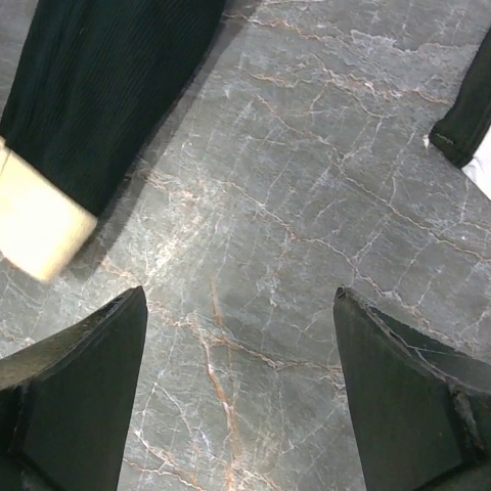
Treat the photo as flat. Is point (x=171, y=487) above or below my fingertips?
In the photo, point (x=171, y=487) is below the fingertips.
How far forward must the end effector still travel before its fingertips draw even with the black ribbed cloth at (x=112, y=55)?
10.3 centimeters more.
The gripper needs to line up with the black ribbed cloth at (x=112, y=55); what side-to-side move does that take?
5.6 centimeters to the left, roughly.
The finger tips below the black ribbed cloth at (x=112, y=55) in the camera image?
Yes.
